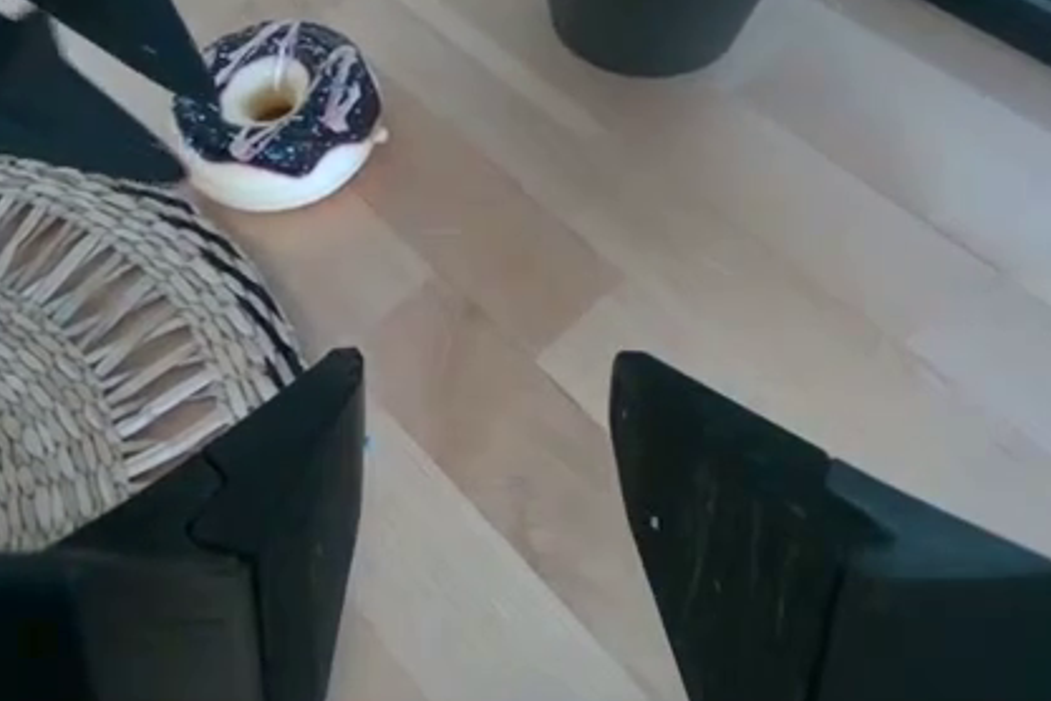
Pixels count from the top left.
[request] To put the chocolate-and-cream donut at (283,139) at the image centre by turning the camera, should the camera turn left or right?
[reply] Left.
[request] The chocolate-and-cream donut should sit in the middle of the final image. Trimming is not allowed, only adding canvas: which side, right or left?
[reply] Left.
